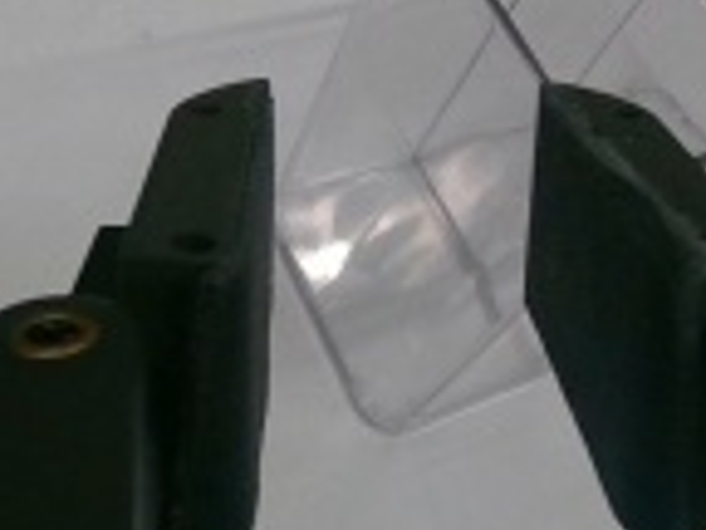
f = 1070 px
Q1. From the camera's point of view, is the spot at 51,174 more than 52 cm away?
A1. no

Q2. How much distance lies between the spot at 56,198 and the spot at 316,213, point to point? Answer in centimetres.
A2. around 5.6 cm

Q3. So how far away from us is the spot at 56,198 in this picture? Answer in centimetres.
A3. around 22.7 cm

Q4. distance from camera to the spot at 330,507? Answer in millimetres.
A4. around 213 mm

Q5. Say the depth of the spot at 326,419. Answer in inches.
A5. around 8.7 in

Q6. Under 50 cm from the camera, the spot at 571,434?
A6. yes

